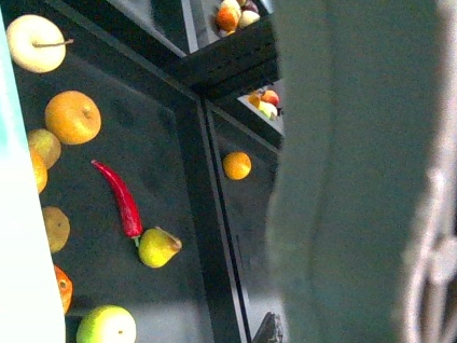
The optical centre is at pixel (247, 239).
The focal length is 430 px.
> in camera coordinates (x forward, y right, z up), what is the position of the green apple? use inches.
(23.6, -7.7, -5.3)
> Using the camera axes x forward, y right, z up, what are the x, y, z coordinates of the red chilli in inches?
(29.7, -8.7, 2.6)
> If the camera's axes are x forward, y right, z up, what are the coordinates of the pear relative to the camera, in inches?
(30.0, -6.1, -0.7)
